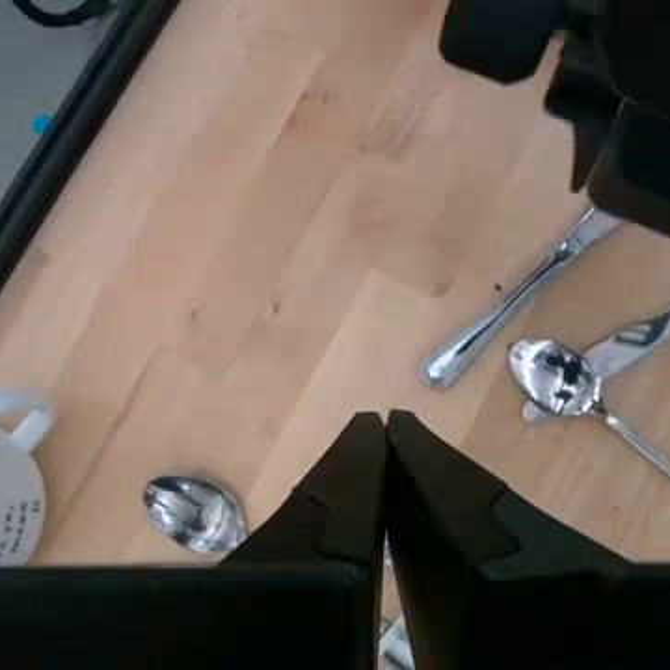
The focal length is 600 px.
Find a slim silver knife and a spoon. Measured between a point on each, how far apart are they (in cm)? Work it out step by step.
Slim silver knife: at (633, 343), depth ≈ 33.3 cm
Spoon: at (196, 512), depth ≈ 32.2 cm
Offset in the image plane ≈ 25.7 cm
Depth offset = 33.3 - 32.2 = 1.1 cm
Total distance = sqrt(offset in the image plane^2 + depth offset^2) = sqrt(25.7^2 + 1.1^2) = 25.7 cm
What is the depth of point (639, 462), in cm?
32.4
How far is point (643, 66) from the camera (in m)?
0.122
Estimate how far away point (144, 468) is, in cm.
35.8
